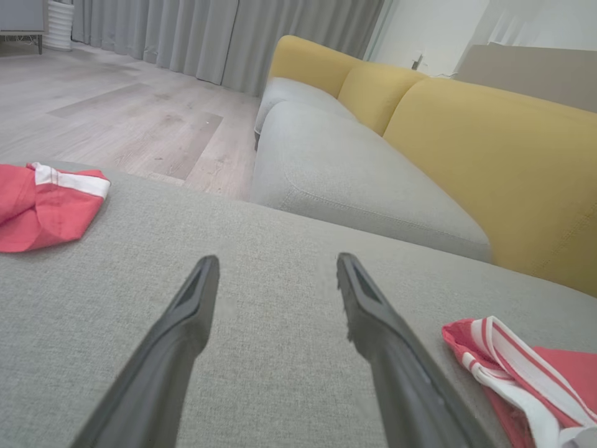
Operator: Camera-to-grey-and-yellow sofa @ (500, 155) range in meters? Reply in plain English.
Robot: Estimated at 0.879 metres.
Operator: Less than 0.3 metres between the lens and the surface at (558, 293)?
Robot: No
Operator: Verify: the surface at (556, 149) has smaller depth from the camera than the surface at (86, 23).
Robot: Yes
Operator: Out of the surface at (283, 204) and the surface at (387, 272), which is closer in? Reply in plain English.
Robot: That's the surface at (387, 272).
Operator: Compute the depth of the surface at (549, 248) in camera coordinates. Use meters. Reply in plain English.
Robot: It's about 0.697 metres away.
